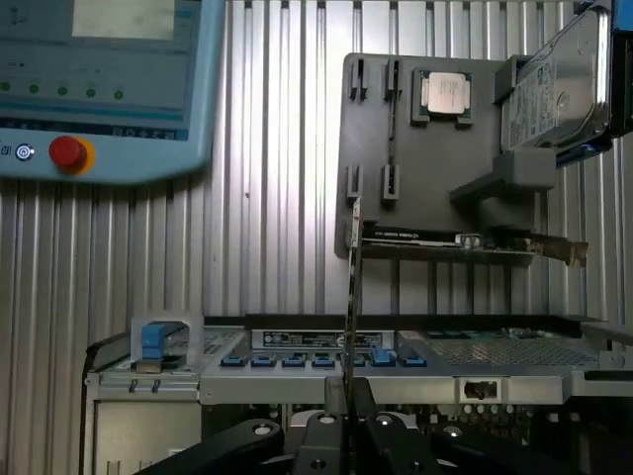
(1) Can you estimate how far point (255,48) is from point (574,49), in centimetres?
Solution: The distance is about 29.9 centimetres.
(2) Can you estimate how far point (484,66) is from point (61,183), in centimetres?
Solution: The distance is about 47.0 centimetres.
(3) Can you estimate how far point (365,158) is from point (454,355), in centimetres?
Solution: The distance is about 21.5 centimetres.
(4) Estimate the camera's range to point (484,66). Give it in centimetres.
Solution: Point (484,66) sits about 41.2 centimetres away.
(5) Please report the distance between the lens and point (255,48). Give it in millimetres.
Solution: Point (255,48) sits about 421 millimetres away.
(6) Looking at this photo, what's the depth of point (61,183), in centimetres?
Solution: Around 41.6 centimetres.
